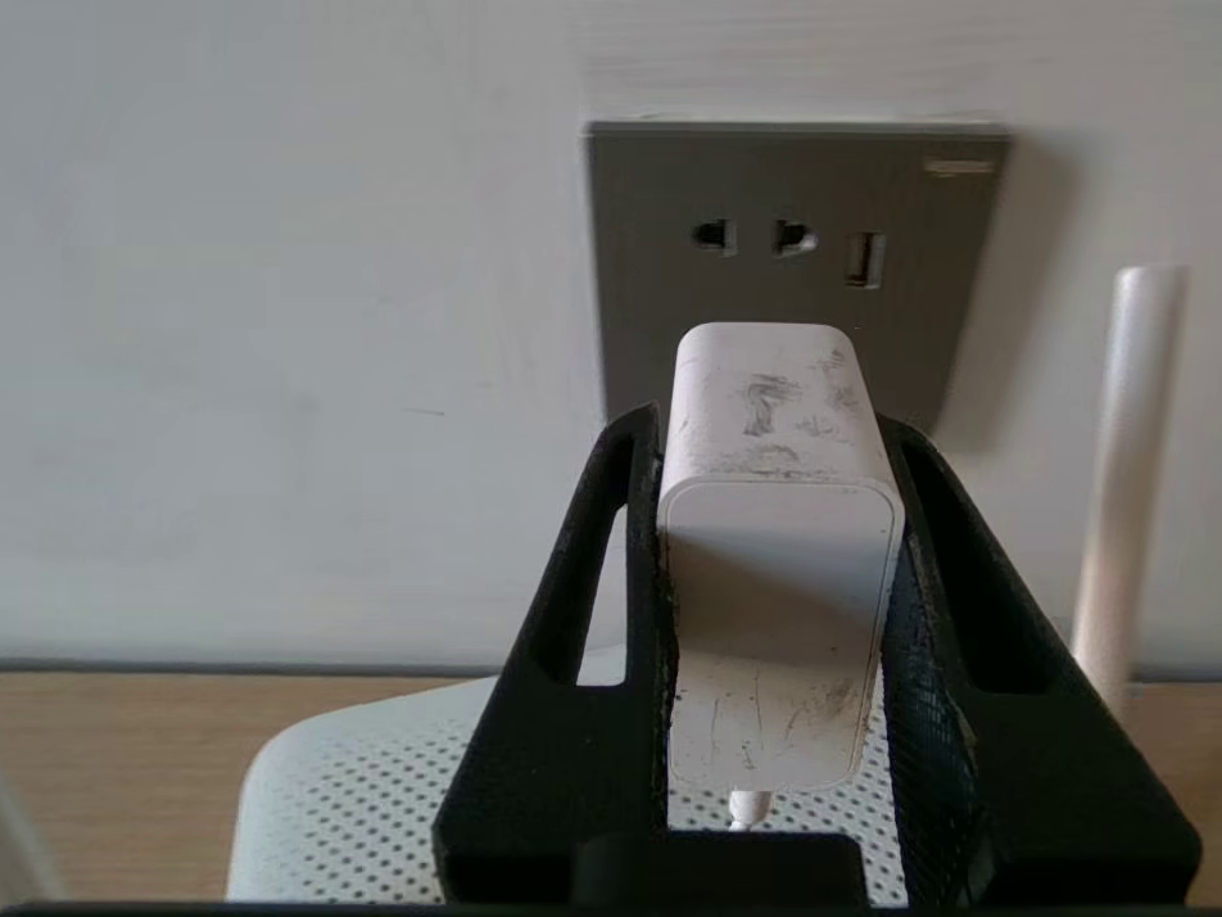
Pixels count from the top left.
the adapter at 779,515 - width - 0.027 m
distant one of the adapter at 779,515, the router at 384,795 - the router
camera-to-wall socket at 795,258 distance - 0.188 m
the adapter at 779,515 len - 0.067 m
